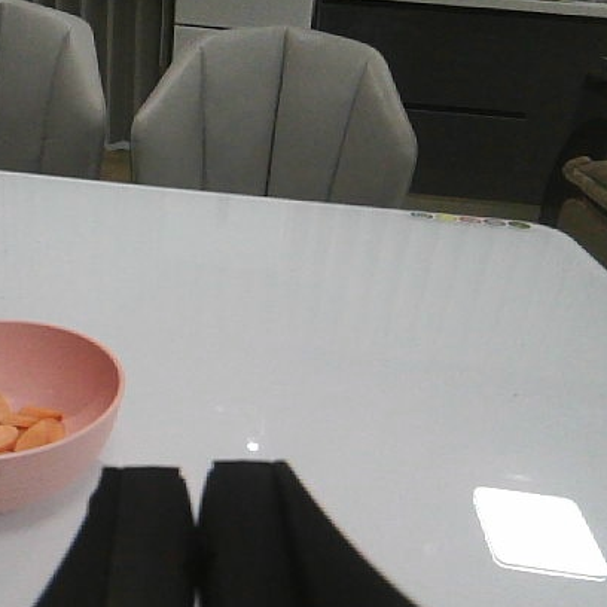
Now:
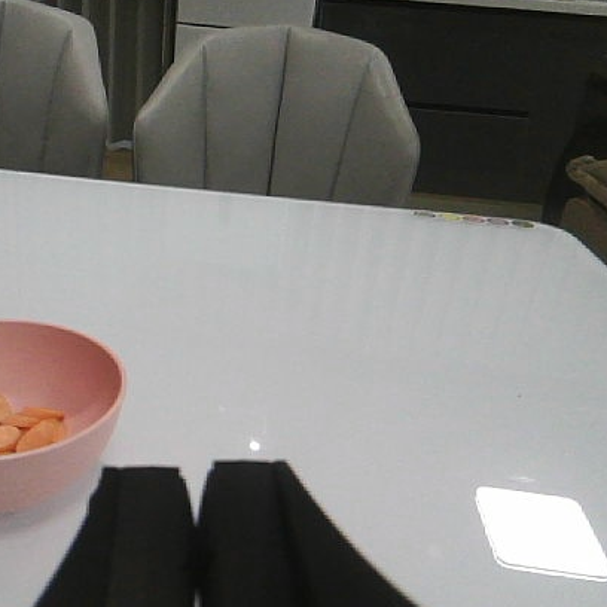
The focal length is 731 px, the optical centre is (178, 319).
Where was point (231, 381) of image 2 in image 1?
[229, 381]
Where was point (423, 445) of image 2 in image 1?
[420, 445]
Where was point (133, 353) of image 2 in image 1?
[131, 353]
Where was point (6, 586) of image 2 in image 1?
[5, 585]
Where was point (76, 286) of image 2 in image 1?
[74, 286]
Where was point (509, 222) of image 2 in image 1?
[506, 223]
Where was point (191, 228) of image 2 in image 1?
[189, 229]
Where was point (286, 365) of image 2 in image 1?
[284, 365]
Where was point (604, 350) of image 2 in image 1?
[601, 350]
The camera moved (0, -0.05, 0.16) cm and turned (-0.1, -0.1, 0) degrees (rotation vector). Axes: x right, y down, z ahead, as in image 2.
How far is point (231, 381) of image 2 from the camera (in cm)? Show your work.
Match in image 1: (229, 381)
Lens distortion: small
Without the rotation = (229, 381) rotated by (0.1, 0.1, 0) degrees = (230, 380)
Disparity in x = 230 - 231 = -1 px, too small to triangulate
Estimated depth ≈ 49.8 cm
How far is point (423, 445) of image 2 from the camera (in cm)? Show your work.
Match in image 1: (420, 445)
Lens distortion: small
Without the rotation = (420, 445) rotated by (0.1, 0.1, 0) degrees = (421, 444)
Disparity in x = 421 - 423 = -2 px, too small to triangulate
Estimated depth ≈ 44.6 cm
